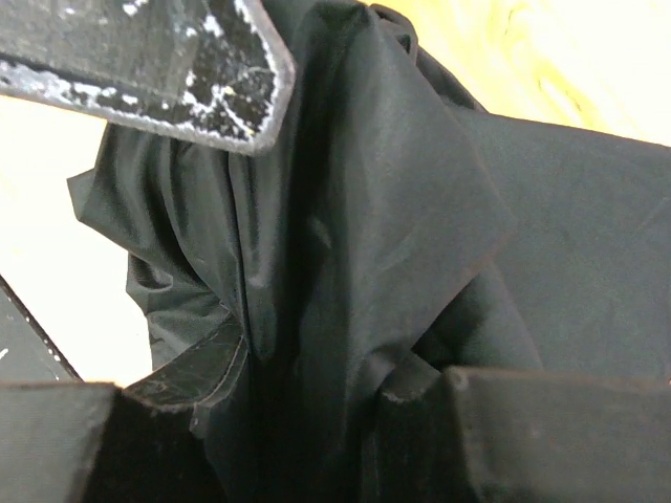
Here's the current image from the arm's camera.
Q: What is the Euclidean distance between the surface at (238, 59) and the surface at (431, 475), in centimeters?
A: 5.1 cm
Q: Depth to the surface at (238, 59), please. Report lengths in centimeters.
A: 5.1 cm
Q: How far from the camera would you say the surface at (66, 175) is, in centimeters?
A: 27.9 cm
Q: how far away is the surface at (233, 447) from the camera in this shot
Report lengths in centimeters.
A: 7.7 cm
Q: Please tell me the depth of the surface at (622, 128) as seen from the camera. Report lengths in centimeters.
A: 30.2 cm
